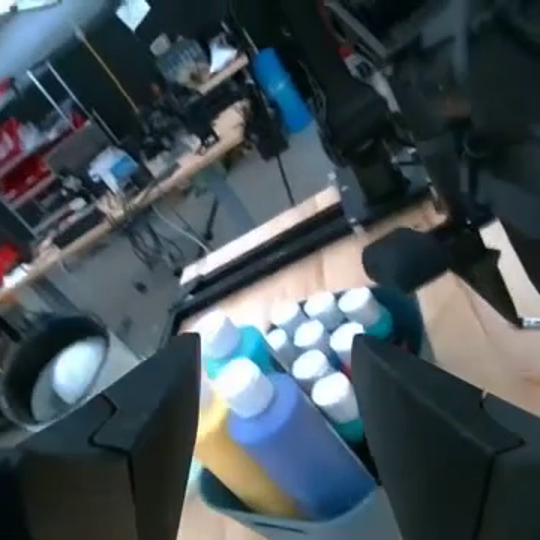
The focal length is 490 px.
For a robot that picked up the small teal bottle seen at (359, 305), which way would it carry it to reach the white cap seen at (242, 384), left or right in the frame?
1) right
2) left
2

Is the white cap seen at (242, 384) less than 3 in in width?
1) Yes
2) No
1

